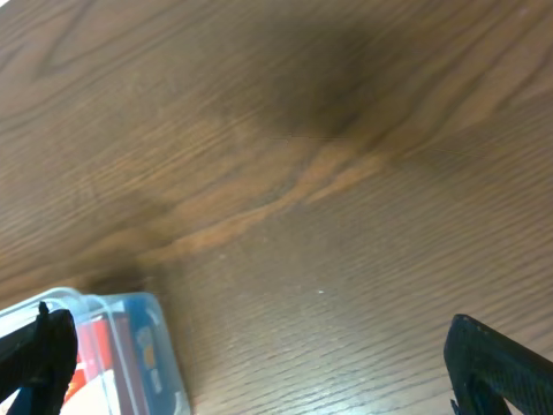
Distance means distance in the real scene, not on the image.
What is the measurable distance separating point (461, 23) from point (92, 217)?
0.333m

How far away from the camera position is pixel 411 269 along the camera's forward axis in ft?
0.841

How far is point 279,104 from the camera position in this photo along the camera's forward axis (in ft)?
0.969

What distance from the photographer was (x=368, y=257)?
0.265m

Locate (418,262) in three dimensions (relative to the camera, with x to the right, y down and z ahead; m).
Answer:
(0.096, 0.037, 0.256)

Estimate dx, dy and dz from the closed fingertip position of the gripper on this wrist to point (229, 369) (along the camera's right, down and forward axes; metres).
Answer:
(-0.031, 0.088, 0.186)

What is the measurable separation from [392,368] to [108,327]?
0.192 m

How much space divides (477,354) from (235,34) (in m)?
0.303

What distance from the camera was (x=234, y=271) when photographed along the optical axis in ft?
0.949

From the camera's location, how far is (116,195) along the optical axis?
32.6 centimetres

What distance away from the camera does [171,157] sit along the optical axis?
1.035ft

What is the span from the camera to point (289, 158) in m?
0.288

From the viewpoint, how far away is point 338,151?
10.97 inches

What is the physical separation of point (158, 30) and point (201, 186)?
154mm

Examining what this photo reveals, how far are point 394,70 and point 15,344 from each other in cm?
27.6

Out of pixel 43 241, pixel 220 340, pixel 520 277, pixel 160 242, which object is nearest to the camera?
pixel 520 277

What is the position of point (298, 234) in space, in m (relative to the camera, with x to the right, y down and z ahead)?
(0.016, 0.020, 0.279)

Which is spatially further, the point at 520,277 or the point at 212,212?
the point at 212,212

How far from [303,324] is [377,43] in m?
0.215

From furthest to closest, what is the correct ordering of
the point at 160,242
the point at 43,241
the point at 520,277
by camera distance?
the point at 43,241
the point at 160,242
the point at 520,277

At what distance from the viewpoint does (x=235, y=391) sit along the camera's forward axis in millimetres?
278

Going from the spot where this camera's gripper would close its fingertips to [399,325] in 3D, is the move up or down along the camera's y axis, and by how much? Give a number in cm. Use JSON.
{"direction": "down", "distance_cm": 4.5}

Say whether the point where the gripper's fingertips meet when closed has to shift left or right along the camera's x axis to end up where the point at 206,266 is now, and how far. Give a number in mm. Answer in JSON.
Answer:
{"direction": "left", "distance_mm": 51}

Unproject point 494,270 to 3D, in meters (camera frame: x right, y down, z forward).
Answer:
(0.139, 0.040, 0.244)

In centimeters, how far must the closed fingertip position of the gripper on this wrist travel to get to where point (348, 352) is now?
18.6

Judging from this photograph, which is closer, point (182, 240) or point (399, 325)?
point (399, 325)

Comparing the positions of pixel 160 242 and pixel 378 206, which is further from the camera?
pixel 160 242
